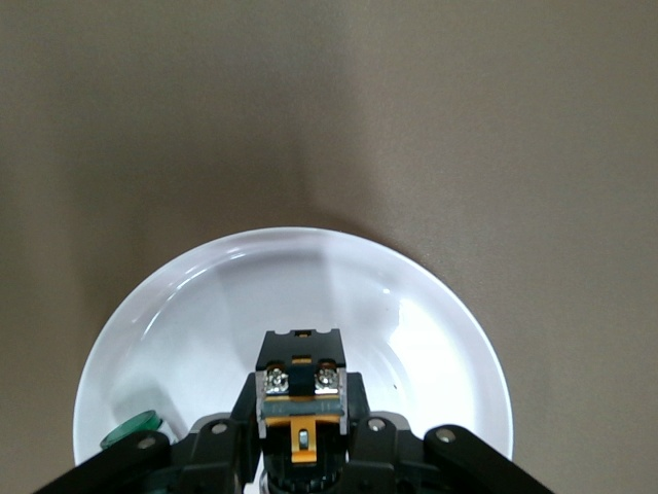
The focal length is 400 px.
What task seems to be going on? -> Possibly picking or placing something at a plate.
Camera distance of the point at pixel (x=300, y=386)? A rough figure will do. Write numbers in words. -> twelve centimetres
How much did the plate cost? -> The photo can't tell me the plate's price.
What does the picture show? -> A black robot gripper is over a round white plate with a small green object on its left side, on a plain brownish surface.
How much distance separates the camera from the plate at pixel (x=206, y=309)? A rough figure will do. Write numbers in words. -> seventeen centimetres
